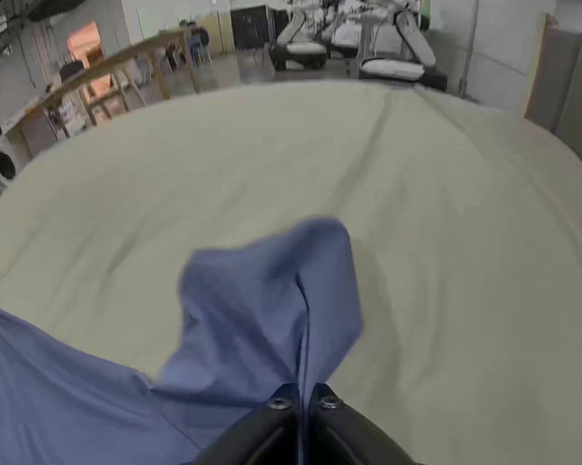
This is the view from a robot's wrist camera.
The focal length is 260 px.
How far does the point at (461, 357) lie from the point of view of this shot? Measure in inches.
5.0 inches.
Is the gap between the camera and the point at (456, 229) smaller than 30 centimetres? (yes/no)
Yes.
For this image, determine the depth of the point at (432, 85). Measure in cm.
161.9 centimetres.
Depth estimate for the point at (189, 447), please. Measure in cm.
13.2 centimetres.
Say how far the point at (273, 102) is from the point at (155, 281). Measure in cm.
44.4 centimetres.
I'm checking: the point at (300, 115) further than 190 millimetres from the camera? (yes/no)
Yes.
